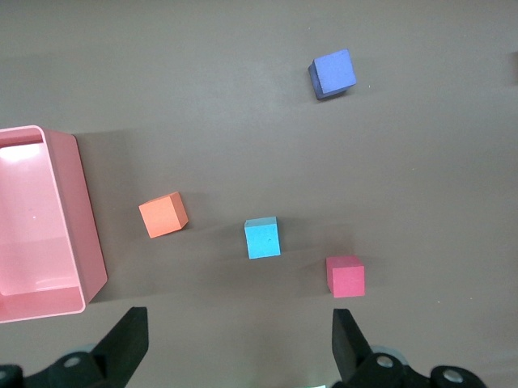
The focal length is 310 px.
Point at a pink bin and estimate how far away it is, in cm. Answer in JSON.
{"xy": [53, 271], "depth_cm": 63.0}
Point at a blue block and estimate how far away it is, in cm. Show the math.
Position in the image: (261, 232)
Endpoints: (246, 240), (278, 235)
Size in pixels = √((278 − 246)² + (240 − 235)²) = 32 px
Physical size ≈ 5.6 cm
Distance from the camera = focal length × physical size / size in pixels = 310 × 5.6 / 32 = 54.2 cm
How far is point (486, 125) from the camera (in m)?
0.592
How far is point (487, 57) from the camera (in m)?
0.571
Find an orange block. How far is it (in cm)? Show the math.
Position in the image: (164, 216)
Endpoints: (144, 221), (183, 208)
Size in pixels = √((183 − 144)² + (221 − 208)²) = 41 px
Physical size ≈ 7.4 cm
Distance from the camera = focal length × physical size / size in pixels = 310 × 7.4 / 41 = 56.0 cm
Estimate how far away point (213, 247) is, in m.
0.629
